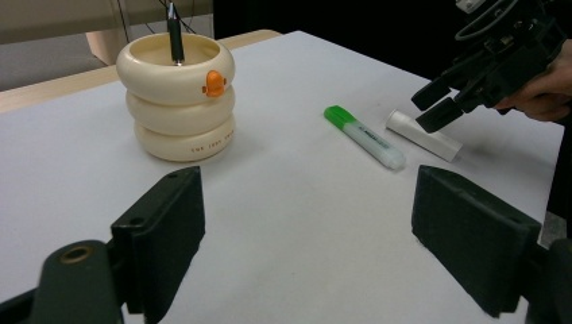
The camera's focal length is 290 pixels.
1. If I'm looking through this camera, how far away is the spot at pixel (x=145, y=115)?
around 0.257 metres
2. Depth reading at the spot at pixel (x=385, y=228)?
around 0.259 metres
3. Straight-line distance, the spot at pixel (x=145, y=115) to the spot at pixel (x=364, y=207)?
around 0.216 metres
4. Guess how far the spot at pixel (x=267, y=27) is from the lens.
around 1.313 metres
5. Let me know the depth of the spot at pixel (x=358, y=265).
around 0.229 metres
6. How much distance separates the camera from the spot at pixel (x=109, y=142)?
around 0.307 metres
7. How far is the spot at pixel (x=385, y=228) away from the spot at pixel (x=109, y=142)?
around 0.289 metres
